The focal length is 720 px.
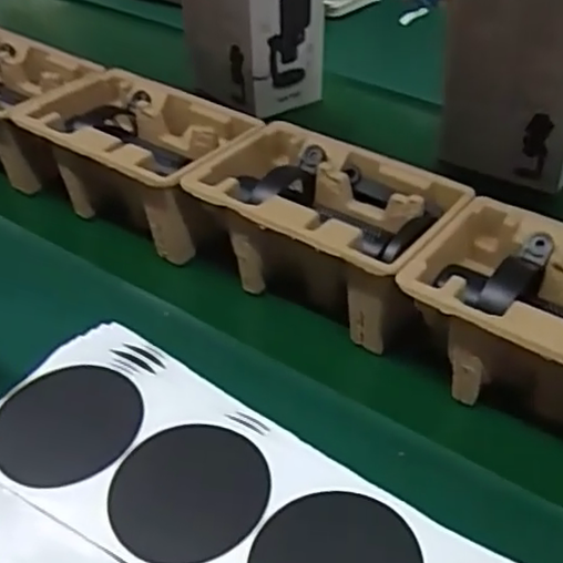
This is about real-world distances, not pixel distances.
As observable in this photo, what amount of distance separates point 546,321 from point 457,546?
0.572ft

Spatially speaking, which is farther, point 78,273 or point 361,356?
point 78,273

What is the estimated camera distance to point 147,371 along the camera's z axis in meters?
0.511

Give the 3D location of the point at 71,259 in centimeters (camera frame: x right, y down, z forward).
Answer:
(-21.0, -2.1, 73.5)

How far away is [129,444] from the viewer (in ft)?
1.511

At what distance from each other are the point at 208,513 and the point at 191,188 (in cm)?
31.2

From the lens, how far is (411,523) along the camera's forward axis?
1.330ft

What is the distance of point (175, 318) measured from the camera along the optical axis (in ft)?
2.167

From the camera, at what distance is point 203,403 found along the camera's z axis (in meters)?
0.491

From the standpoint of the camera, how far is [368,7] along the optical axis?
1.231 m

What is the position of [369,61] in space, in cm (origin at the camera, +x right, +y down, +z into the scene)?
(14.4, -35.6, 116.1)

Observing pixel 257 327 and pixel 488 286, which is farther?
pixel 257 327

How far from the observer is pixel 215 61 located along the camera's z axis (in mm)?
1148

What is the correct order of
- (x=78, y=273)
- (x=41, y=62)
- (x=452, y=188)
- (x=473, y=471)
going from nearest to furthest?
(x=473, y=471), (x=452, y=188), (x=78, y=273), (x=41, y=62)

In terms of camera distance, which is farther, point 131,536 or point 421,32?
point 421,32

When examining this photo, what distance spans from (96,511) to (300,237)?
0.258 metres

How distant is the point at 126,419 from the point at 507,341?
26.3 cm

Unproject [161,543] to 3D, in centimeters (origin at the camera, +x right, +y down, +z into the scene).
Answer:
(-6.8, 14.9, 41.1)

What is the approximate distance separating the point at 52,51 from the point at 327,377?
54.1 centimetres

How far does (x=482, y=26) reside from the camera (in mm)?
761

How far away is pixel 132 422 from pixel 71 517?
0.072 m

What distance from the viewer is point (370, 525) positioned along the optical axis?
408 millimetres

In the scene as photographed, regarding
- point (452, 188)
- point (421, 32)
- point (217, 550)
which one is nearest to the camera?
point (217, 550)
